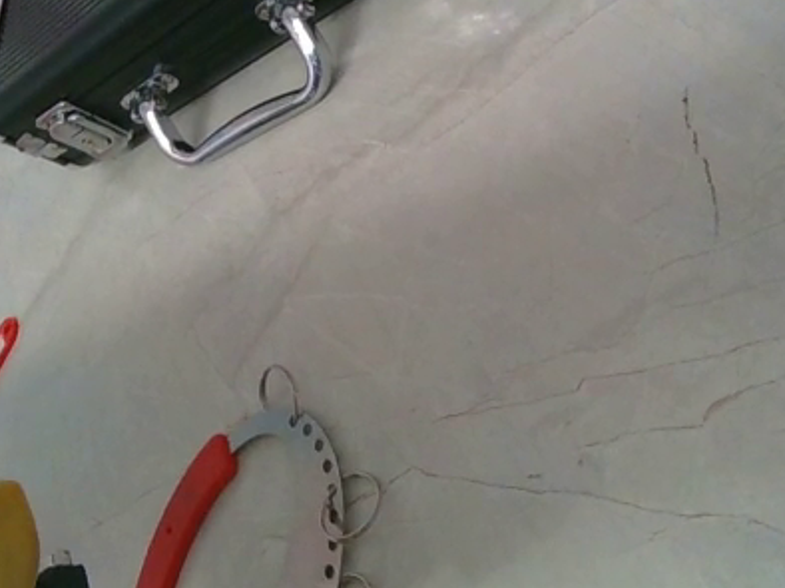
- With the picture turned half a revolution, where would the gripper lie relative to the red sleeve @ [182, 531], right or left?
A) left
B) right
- A
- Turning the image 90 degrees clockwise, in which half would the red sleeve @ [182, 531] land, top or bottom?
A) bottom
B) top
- B
